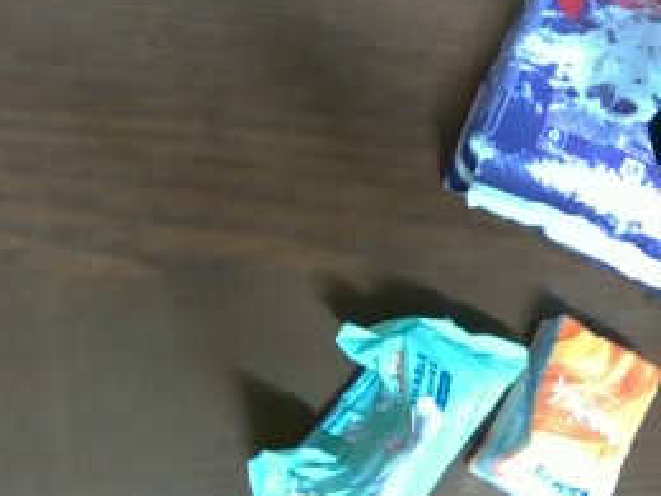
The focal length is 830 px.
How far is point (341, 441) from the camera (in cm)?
31.3
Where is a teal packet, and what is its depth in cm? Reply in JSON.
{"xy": [339, 487], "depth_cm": 29.5}
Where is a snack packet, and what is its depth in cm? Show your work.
Pixel: (552, 454)
Opposite edges: (511, 394), (626, 453)
Span in the image = sqrt((626 - 511)^2 + (453 - 394)^2) = 129 px
Physical span: about 5.2 cm
Depth = focal length * physical span / span in the image = 830 * 5.2 / 129 = 33.5 cm
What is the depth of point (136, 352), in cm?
32.7
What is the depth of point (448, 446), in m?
0.306
